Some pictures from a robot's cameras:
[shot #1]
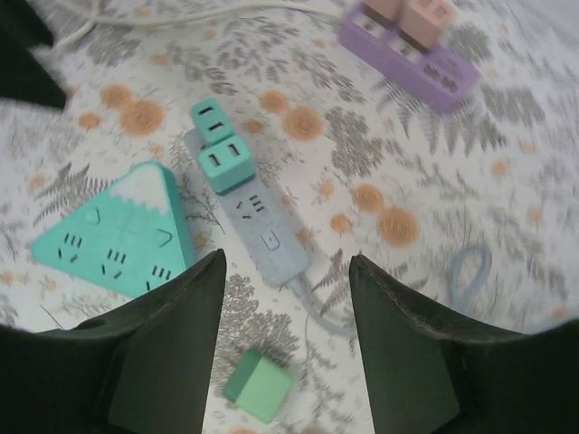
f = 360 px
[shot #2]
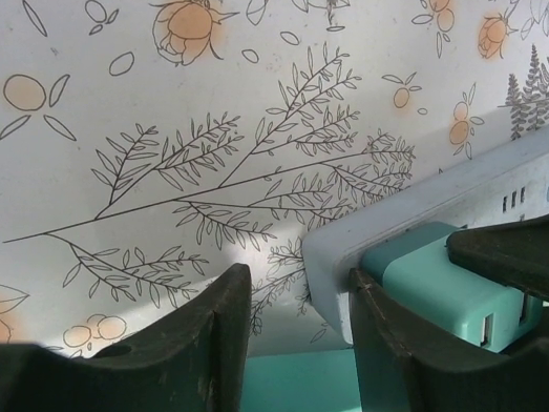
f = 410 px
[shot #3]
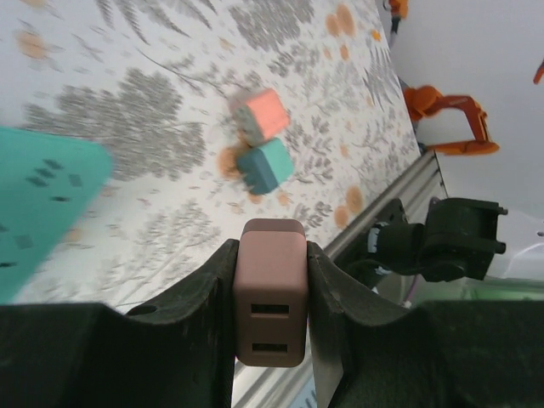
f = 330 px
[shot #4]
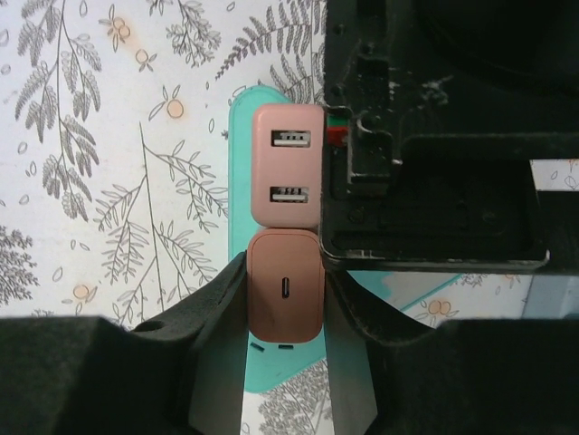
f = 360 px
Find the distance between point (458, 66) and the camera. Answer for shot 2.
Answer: around 18.0 centimeters
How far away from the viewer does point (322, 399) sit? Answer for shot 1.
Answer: around 30.3 centimeters
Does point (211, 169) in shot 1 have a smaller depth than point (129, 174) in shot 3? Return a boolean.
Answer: false
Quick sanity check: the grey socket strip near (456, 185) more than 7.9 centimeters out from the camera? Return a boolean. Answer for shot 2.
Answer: true
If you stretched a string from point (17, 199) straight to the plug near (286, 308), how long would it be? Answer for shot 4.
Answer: around 14.6 centimeters
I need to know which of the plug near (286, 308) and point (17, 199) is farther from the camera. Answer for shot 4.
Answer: point (17, 199)
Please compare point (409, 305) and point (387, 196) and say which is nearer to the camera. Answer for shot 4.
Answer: point (387, 196)
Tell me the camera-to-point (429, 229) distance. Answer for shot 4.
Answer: around 8.3 centimeters
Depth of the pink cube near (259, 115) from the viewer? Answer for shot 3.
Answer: around 30.5 centimeters
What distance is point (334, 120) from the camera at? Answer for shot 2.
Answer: around 15.8 centimeters
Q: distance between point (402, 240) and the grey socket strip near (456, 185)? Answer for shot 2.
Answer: around 4.6 centimeters
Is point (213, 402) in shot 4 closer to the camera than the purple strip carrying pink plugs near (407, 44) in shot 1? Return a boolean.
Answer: true
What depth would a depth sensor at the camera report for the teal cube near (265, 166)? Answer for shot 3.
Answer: around 30.6 centimeters
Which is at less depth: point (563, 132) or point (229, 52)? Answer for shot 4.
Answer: point (563, 132)
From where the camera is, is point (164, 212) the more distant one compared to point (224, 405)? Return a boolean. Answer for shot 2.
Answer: true
